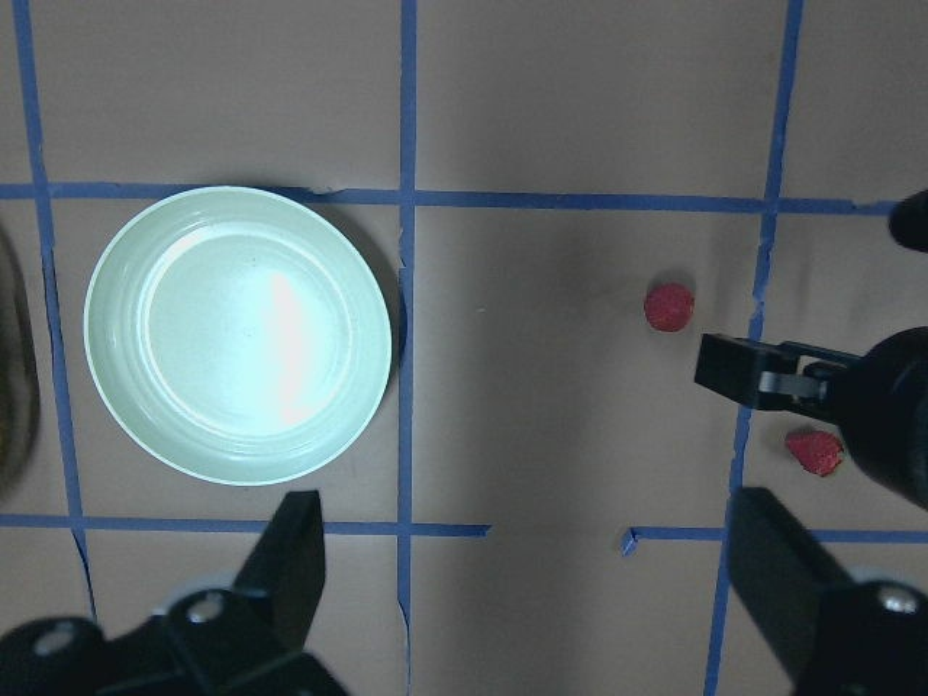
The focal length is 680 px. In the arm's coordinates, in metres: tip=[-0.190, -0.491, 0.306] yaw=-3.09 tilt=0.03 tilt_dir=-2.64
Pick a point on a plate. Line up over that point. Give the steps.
Plate: pixel (237, 322)
Spot straight below the gripper: (490, 316)
Error right in the picture: about -0.168 m
Error up in the picture: about 0.000 m
Picture right, in the arm's axes = (cos(yaw), sin(yaw)) = (cos(-3.09), sin(-3.09)) = (-0.999, -0.052)
Picture up, in the arm's axes = (-sin(yaw), cos(yaw)) = (0.052, -0.999)
Move = error right * picture right + error up * picture up = -0.168 * (-0.999, -0.052) + 0.000 * (0.052, -0.999) = (0.168, 0.009) m
Target = tip + move = (-0.190, -0.491) + (0.168, 0.009) = (-0.022, -0.482) m
Length of the move = sqrt(0.168^2 + 0.009^2) = 0.168 m
Already lined up (within 0.02 m)? 0.168 >= 0.02, so no
